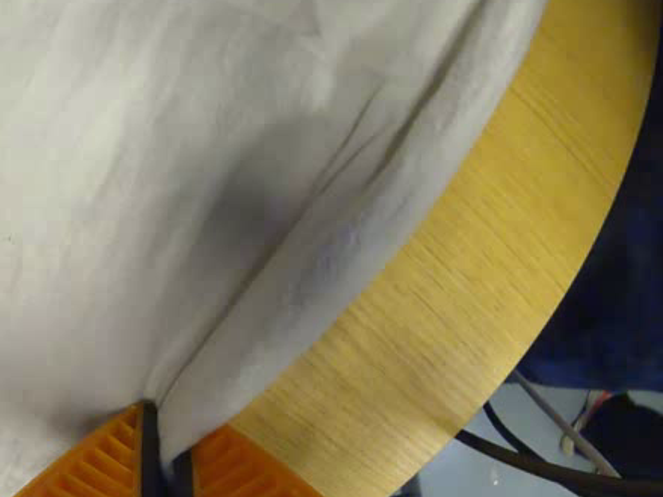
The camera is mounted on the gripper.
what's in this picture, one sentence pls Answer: A whitish cloth lies over a curved wood-grain surface, with orange gripper fingers at the bottom left and some cables at the lower right.
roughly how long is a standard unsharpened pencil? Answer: About 19 cm, or 7.5 inches.
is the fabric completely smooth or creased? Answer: It's creased, with long folds running near its edge.
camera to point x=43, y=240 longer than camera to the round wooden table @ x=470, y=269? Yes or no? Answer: No
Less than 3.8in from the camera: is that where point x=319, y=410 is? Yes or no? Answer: No
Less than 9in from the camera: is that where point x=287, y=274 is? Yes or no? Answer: Yes
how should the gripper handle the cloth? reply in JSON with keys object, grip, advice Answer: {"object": "cloth", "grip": "light pinch on the edge", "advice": "lift slowly and avoid dragging it so it doesn't snag or bunch up"}
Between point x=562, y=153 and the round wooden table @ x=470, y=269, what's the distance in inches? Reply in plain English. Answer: Looks like 2.5in.
